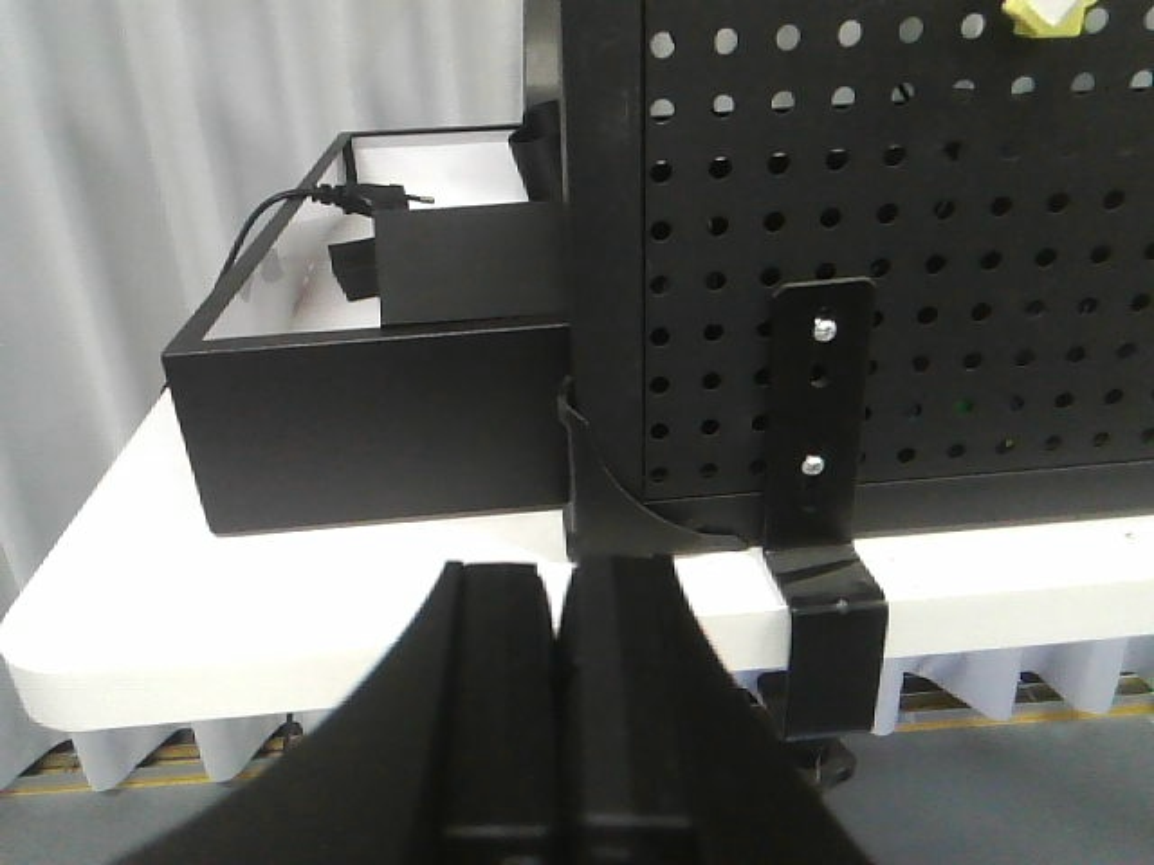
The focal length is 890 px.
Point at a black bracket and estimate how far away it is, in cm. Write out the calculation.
Location: (823, 319)
Opposite edges: (820, 735), (833, 281)
Size in pixels = √((833 - 820)² + (735 - 281)²) = 454 px
True size ≈ 14.4 cm
Distance = focal length × true size / size in pixels = 890 × 14.4 / 454 = 28.2 cm
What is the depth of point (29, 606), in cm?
28.9
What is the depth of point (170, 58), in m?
0.873
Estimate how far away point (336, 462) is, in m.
0.306
